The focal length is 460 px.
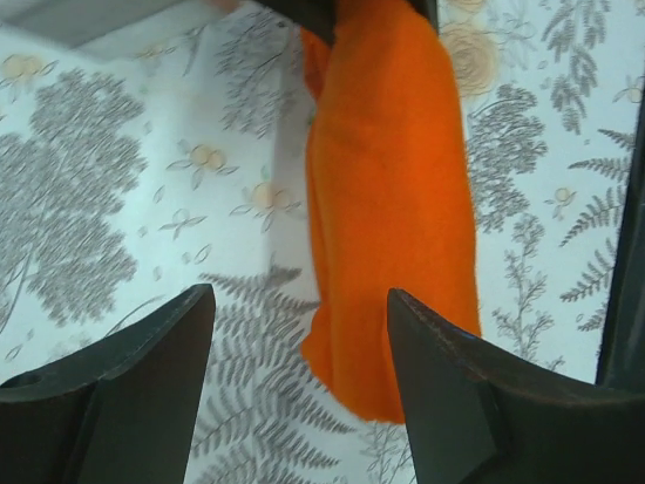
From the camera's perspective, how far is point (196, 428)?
0.723ft

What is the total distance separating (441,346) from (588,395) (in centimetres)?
3.1

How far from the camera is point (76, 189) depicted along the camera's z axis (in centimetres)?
21.3

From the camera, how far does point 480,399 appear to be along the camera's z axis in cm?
7.3

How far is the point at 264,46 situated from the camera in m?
0.229

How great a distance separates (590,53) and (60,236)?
29.6 cm

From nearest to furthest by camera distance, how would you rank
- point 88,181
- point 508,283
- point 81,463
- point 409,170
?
point 81,463, point 409,170, point 88,181, point 508,283

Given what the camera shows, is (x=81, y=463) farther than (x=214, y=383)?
No

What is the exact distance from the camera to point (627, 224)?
0.263 metres

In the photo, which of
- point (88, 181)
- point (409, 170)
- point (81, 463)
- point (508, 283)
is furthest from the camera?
point (508, 283)

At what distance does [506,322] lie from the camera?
24.8 cm

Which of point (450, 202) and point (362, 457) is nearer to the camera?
point (450, 202)

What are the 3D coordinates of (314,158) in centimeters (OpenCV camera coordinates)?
(-0.3, -3.3, 18.0)

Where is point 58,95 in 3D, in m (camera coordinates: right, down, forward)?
(-0.126, -0.070, 0.212)

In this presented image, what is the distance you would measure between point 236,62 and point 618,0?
0.218m

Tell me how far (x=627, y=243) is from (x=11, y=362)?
327mm

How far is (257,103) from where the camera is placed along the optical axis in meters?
0.228

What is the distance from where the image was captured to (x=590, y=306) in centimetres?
25.7

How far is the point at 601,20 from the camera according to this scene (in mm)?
261

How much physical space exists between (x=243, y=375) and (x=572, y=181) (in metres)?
0.205

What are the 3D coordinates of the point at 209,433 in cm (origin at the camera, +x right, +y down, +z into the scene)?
(-5.5, 9.3, 22.1)

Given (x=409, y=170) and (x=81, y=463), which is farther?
(x=409, y=170)

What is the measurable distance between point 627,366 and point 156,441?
26.5 centimetres
